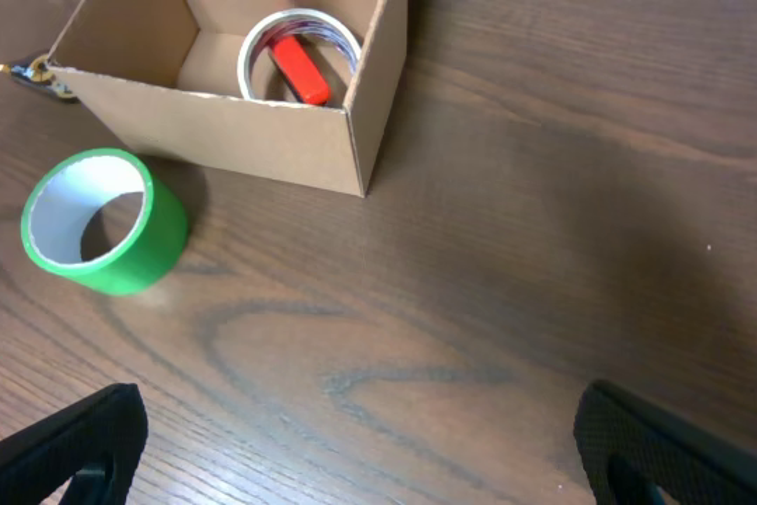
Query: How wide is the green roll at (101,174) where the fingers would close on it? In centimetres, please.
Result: The green roll at (101,174): about 9.9 cm.
